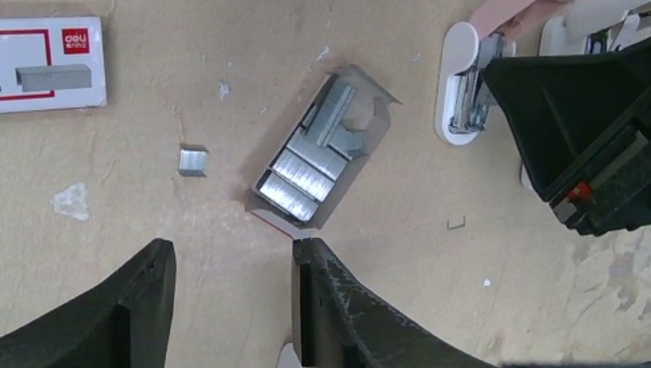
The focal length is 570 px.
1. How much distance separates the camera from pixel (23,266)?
Approximately 242 millimeters
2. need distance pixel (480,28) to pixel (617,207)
Approximately 120 millimeters
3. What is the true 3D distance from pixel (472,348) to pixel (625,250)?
Approximately 139 millimeters
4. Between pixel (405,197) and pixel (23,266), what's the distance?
Approximately 199 millimeters
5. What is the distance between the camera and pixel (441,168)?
Approximately 334 millimeters
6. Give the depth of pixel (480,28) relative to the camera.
Approximately 292 millimeters
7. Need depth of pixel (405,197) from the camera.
Approximately 327 millimeters
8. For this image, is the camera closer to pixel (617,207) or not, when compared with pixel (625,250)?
Yep
